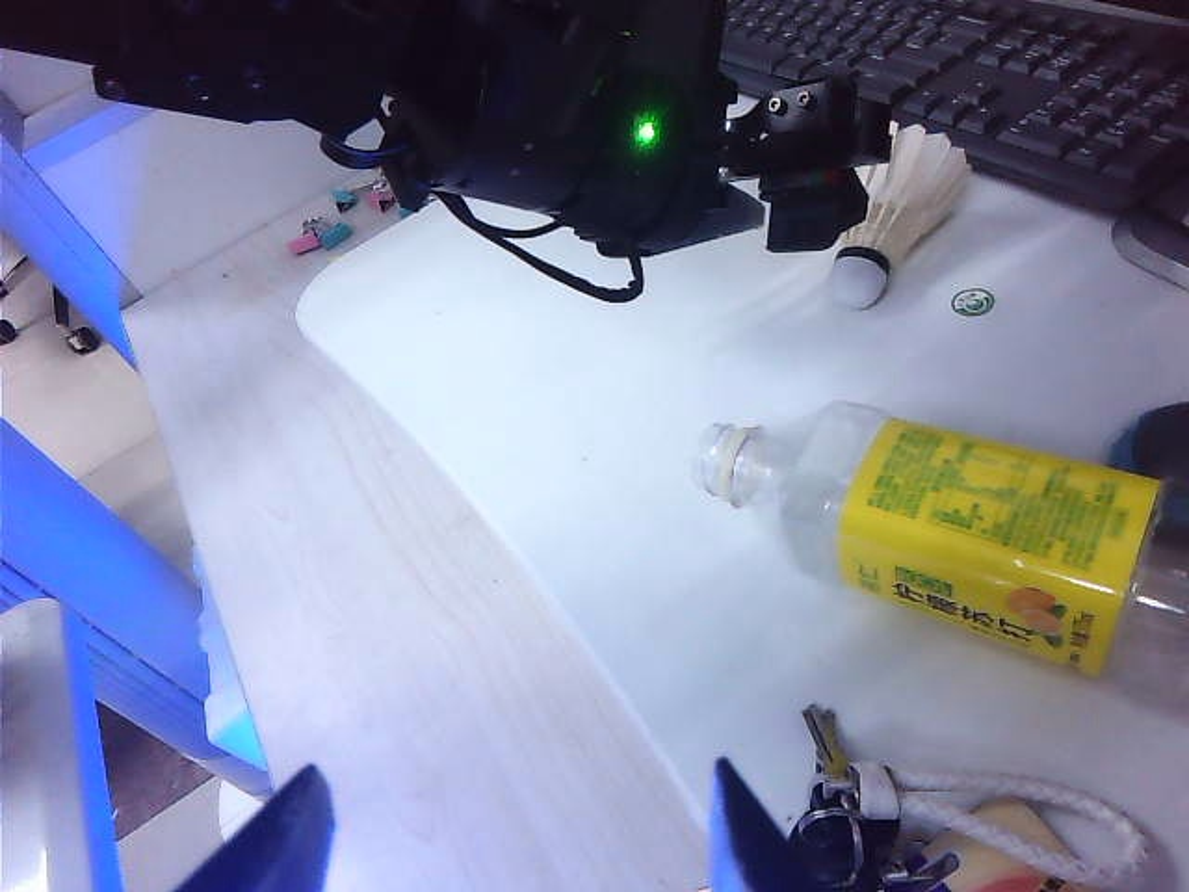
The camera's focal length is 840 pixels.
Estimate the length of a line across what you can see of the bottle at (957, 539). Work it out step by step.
True span ≈ 6.1 cm
Edge pixels: (930, 614), (992, 443)
Apparent span = √((992 − 930)² + (614 − 443)²) = 182 px
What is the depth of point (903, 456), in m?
0.284
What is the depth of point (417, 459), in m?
0.521
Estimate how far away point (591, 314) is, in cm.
47.6
